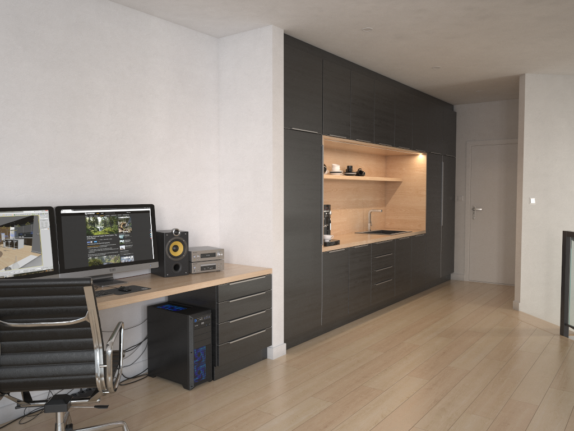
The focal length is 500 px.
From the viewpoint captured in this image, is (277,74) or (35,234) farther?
(277,74)

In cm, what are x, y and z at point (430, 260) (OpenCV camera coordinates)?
(200, 63, 693)

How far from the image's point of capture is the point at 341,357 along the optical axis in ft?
13.6

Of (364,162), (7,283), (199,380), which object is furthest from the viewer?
(364,162)

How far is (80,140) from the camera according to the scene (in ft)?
10.9

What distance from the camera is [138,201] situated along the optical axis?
12.1ft

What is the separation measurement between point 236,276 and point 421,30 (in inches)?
98.7

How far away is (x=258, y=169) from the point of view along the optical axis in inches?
161

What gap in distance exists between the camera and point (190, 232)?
4.12 m

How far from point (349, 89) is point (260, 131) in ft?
4.47

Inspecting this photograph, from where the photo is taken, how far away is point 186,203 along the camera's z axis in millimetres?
4076

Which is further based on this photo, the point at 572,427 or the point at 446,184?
the point at 446,184

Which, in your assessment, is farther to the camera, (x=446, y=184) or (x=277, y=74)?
(x=446, y=184)

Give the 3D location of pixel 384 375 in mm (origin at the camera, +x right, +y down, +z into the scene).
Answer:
(727, 1197, 3718)

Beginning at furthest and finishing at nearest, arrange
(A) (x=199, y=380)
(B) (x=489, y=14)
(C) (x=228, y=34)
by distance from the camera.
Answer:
(C) (x=228, y=34), (B) (x=489, y=14), (A) (x=199, y=380)

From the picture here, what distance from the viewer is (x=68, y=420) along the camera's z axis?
2.79 metres

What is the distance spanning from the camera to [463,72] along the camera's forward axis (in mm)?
5530

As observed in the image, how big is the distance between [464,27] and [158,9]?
2407 millimetres

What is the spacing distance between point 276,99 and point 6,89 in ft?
6.32

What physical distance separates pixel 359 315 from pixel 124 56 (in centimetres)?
348

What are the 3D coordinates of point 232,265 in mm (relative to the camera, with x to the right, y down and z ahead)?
(-465, 422, 4231)

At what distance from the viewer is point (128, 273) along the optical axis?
12.0 ft

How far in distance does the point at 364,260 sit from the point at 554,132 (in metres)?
2.66
